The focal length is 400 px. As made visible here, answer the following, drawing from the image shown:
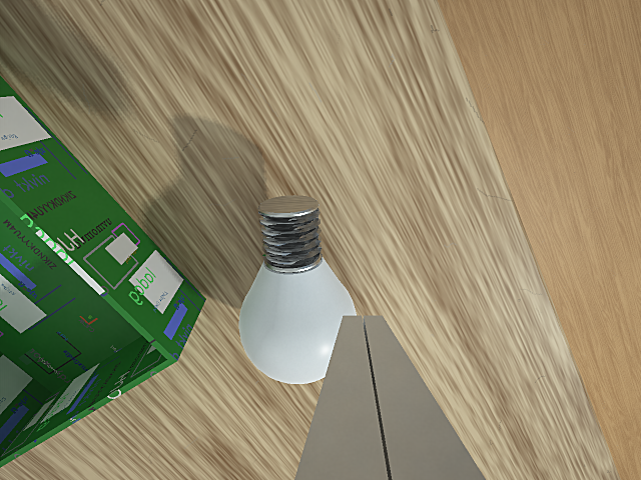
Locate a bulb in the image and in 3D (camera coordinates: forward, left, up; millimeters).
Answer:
(292, 296), at (161, 11, -23)

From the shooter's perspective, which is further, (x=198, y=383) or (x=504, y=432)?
(x=504, y=432)

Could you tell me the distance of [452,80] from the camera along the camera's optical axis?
6.74 inches

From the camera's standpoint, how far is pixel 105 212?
0.178 m

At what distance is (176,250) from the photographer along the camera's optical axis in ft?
0.658

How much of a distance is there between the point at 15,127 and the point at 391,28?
157 mm

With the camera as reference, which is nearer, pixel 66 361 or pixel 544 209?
pixel 66 361

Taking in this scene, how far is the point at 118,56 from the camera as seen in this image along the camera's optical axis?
6.51 inches

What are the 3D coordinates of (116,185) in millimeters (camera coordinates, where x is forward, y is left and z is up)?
(187, 96, 26)

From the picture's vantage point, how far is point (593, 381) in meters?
1.057

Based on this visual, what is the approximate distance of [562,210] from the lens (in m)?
0.865

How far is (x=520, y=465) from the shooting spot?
0.875ft

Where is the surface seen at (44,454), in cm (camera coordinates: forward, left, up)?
(25.5, 17.7, -13.8)

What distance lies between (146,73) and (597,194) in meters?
0.956

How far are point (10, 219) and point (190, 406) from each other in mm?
141

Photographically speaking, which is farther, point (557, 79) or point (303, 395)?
point (557, 79)

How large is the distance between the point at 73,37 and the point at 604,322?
1184 mm

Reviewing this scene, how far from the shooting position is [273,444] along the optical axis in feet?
0.837
